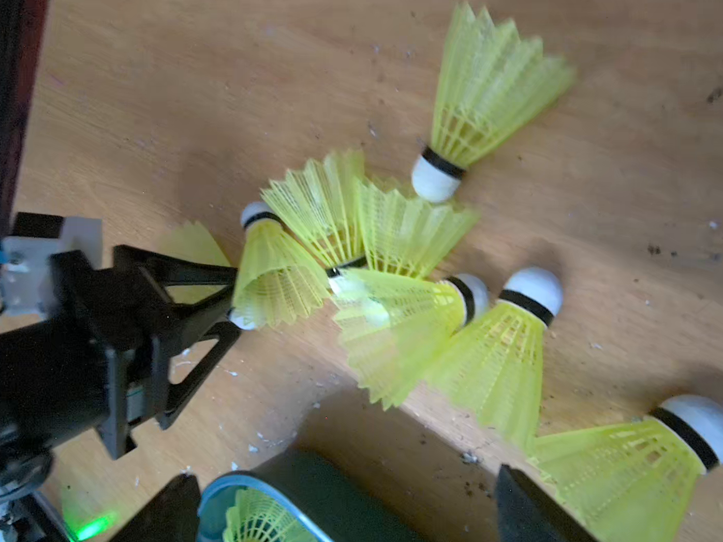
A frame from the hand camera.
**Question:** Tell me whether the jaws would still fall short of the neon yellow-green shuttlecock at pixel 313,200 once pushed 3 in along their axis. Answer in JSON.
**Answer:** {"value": true}

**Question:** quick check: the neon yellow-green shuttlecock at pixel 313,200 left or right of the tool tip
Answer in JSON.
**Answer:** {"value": "left"}

